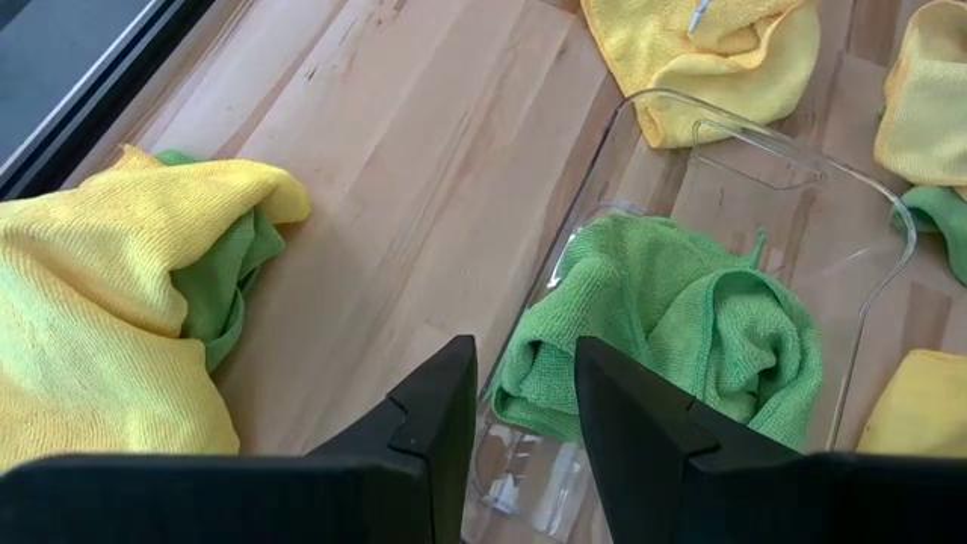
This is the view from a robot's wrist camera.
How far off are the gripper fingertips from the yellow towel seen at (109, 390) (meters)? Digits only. 0.244
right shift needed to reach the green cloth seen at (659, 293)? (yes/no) Yes
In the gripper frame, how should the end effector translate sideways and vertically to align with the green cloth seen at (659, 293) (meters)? right by 0.087, down by 0.049
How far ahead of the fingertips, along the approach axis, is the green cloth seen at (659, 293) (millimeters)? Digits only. 161
